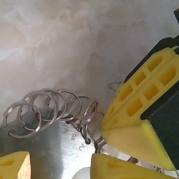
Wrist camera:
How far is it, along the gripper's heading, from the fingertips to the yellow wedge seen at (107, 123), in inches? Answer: 1.4 inches.
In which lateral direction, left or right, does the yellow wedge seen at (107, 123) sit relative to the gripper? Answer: Right.
